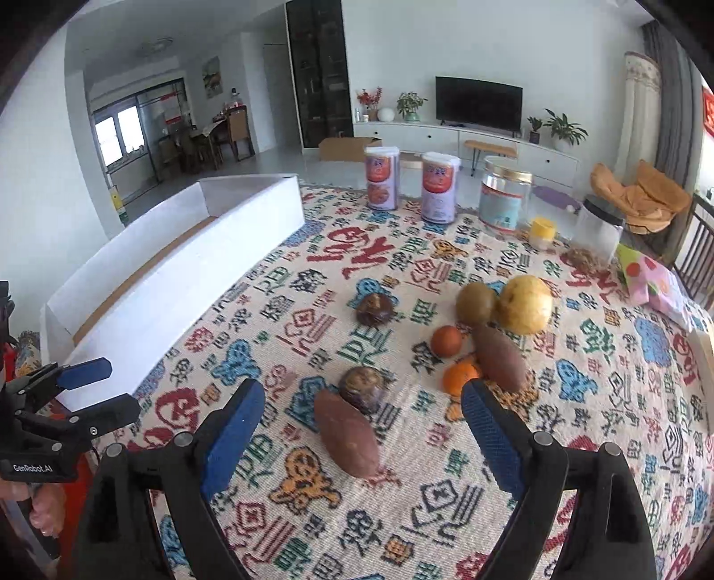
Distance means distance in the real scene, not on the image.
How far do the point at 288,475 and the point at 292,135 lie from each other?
4520 mm

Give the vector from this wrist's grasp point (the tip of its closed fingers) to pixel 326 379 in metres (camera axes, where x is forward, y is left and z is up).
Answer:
(0.126, 0.034, -0.033)

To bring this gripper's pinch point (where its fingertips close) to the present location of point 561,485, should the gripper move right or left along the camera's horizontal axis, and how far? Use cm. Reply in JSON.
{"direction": "right", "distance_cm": 5.2}

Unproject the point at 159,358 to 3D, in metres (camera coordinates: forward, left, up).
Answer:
(0.276, 0.256, -0.064)

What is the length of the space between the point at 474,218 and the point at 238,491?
1.764ft

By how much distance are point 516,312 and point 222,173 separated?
3878 mm

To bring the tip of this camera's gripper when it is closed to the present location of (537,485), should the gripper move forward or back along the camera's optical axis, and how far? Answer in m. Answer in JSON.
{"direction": "back", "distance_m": 0.080}

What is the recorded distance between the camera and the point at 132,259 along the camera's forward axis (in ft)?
1.390

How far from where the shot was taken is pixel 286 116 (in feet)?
11.178

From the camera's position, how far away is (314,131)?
285.9cm

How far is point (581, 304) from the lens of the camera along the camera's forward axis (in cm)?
29.3

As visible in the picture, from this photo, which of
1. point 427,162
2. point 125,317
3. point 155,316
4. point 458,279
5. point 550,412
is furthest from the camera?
point 427,162

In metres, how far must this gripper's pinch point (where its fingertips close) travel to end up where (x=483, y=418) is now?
0.060

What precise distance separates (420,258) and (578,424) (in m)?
0.299

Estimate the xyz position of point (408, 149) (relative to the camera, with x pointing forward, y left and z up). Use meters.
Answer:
(2.482, -0.485, 1.630)

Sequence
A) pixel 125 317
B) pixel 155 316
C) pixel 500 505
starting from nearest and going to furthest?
pixel 500 505, pixel 125 317, pixel 155 316

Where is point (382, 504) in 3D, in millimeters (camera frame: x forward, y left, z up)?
(168, -16, -148)

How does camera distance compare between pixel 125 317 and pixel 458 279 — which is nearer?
pixel 125 317

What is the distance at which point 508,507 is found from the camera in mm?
149

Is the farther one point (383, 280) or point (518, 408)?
point (383, 280)

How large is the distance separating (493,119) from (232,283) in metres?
2.756

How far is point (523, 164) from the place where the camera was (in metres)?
1.958

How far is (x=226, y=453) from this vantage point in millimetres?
70

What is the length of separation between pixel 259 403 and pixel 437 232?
1.329 feet

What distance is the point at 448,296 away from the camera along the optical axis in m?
0.322

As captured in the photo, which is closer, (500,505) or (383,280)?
(500,505)

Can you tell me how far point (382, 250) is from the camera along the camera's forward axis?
1.329ft
